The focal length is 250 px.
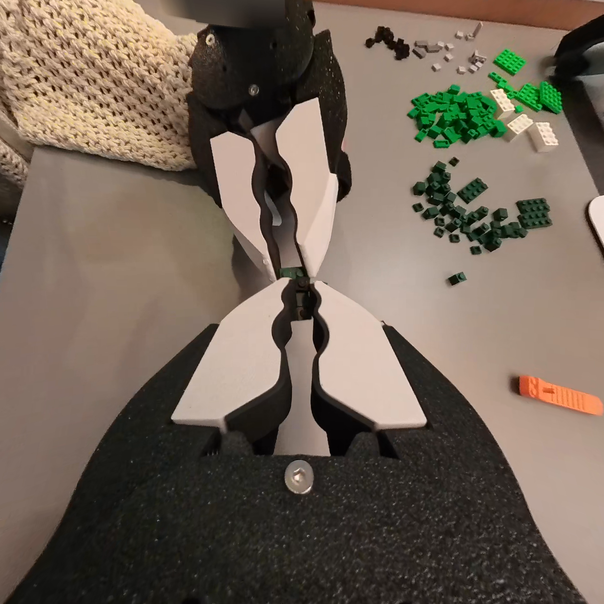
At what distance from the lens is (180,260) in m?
0.21

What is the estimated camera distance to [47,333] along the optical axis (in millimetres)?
183

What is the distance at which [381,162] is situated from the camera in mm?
261

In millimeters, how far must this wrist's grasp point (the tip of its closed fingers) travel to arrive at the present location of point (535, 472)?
231

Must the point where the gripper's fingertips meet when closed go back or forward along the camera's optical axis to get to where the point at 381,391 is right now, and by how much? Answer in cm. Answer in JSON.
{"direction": "back", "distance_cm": 7.2}

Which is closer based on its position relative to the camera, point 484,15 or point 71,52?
point 71,52

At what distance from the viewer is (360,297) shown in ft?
0.71

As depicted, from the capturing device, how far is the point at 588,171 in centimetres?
29.0

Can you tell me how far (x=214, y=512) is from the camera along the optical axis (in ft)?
0.15

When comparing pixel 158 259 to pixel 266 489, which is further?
pixel 158 259

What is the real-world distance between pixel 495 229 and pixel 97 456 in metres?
0.31

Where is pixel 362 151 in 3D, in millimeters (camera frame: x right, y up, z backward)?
(62, 156, -262)

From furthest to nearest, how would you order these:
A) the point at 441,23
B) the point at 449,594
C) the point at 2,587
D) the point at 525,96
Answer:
the point at 441,23 > the point at 525,96 > the point at 2,587 > the point at 449,594

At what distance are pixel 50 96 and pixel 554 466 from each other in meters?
0.51

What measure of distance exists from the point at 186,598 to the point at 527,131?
453 millimetres

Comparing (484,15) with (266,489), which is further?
(484,15)

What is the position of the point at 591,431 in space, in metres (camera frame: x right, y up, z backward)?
(0.236, -0.105, -0.207)

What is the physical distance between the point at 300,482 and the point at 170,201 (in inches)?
9.48

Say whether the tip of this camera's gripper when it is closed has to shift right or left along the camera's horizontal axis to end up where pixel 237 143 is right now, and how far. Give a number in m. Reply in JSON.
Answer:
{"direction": "left", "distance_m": 0.037}

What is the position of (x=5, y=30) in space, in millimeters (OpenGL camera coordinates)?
(-211, 194, -181)

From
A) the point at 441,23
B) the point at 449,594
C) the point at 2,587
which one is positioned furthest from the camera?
the point at 441,23

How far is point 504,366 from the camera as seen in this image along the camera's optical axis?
0.21 m

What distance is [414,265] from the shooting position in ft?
0.76

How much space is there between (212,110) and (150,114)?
0.11m

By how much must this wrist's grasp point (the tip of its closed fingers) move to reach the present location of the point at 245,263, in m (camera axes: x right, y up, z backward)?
(-0.048, 0.023, -0.072)

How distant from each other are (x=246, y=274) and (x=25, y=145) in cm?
25.3

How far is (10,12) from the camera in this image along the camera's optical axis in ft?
0.58
